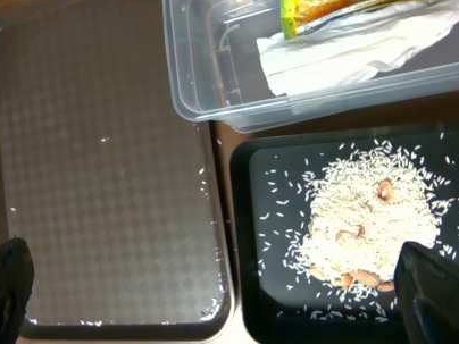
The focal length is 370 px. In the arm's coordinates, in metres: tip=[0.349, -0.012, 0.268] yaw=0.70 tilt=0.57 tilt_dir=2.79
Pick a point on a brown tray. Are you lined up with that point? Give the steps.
Brown tray: at (100, 167)
Going straight down, the gripper lands at: (296, 190)
Gap right in the image ~ -0.220 m
Gap up in the image ~ 0.020 m
Image right, in the arm's axes = (cos(yaw), sin(yaw)) = (cos(0.70), sin(0.70)) = (0.765, 0.644)
Image up, in the arm's axes = (-sin(yaw), cos(yaw)) = (-0.644, 0.765)
Move = gap right * image right + gap up * image up = -0.220 * (0.765, 0.644) + 0.020 * (-0.644, 0.765) = (-0.181, -0.126) m
Goal = tip + move = (0.349, -0.012) + (-0.181, -0.126) = (0.168, -0.138) m
Length of the move = sqrt((-0.181)**2 + (-0.126)**2) = 0.221 m
Lined up (within 0.02 m)? 0.221 >= 0.02, so no
